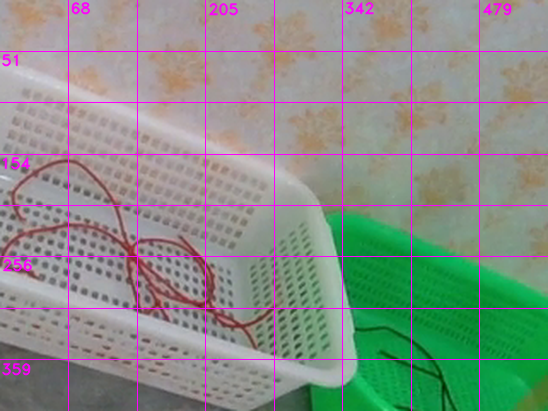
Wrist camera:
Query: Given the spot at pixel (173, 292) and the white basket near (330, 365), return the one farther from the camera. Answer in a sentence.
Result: The farther one is the spot at pixel (173, 292).
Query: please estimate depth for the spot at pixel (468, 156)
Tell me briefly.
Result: Roughly 68.3 cm.
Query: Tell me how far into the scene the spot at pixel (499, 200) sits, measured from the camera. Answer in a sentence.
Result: It's 71.5 cm away.
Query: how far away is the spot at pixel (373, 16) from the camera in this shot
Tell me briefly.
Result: 60.1 cm, roughly.
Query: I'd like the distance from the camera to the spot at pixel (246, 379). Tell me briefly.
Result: Around 48.4 cm.
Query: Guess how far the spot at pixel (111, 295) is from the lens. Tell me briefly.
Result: About 56.6 cm.
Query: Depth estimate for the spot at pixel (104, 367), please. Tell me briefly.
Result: 48.9 cm or so.
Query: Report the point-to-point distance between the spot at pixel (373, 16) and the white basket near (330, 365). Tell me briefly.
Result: Just about 30.0 cm.
